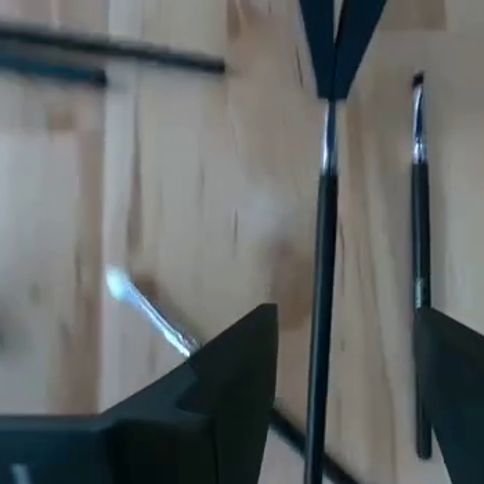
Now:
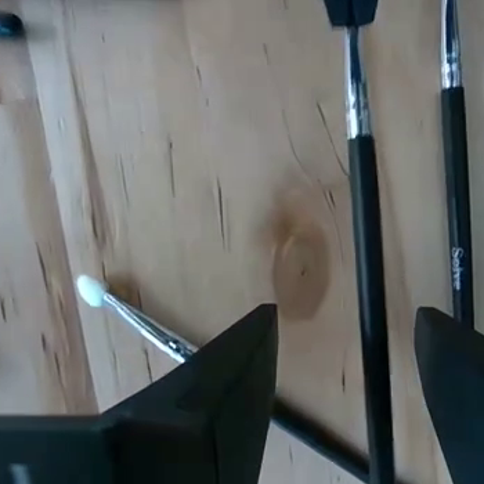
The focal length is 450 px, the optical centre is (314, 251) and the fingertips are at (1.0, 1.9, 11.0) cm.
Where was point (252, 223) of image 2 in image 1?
[259, 244]
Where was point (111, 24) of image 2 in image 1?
[172, 87]
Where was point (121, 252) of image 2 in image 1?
[147, 255]
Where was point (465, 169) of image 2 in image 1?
[427, 222]
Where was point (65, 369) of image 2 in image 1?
[79, 350]
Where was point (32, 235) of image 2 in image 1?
[75, 233]
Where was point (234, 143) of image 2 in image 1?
[252, 183]
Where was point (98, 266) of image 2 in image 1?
[127, 264]
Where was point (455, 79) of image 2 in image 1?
[422, 157]
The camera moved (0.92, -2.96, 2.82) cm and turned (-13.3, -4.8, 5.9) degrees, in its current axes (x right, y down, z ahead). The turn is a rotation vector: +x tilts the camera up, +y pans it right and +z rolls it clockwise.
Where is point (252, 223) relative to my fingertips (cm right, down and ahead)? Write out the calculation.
Same point in image 1: (259, 244)
Lens distortion: small
With the camera's turn undone = (259, 244) rotated by (13.3, 4.8, -5.9) degrees = (290, 142)
Disparity in y = 142 - 223 = -81 px
Pixels from centre = 142 - 251 = -109 px
Depth = (focal length * move down - pixels from centre * move ahead) / disparity = (450 * (-2.96) - (-109) * 2.82) / (-81) = (-1332 - (-307.38)) / (-81) = -1024.62 / (-81) = 12.6 cm
Right of the camera = (x - centre x) * depth / focal length = (252 - 314) * 12.6 / 450 = -1.7 cm
Down from the camera = (y - centre y) * depth / focal length = (223 - 251) * 12.6 / 450 = -0.8 cm
Offset = (right, down, depth) - fingertips = (-1.7, -0.8, 12.6) - (1.0, 1.9, 11.0) = (-2.7, -2.7, 1.6) cm
Between the fingers? no
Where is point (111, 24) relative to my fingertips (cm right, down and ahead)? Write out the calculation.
Same point in image 1: (172, 87)
Lens distortion: small
With the camera's turn undone = (172, 87) rotated by (13.3, 4.8, -5.9) degrees = (175, -22)
Disparity in x = 175 - 111 = 64 px
Pixels from centre = 175 - 314 = -139 px
Depth = (focal length * move right - pixels from centre * move ahead) / disparity = (450 * 0.92 - (-139) * 2.82) / 64 = (414 - (-391.98)) / 64 = 805.98 / 64 = 12.6 cm
Right of the camera: about -5.8 cm
Down from the camera: about -6.5 cm
Offset = (right, down, depth) - fingertips = (-5.8, -6.5, 12.6) - (1.0, 1.9, 11.0) = (-6.8, -8.4, 1.6) cm
Between the fingers? no
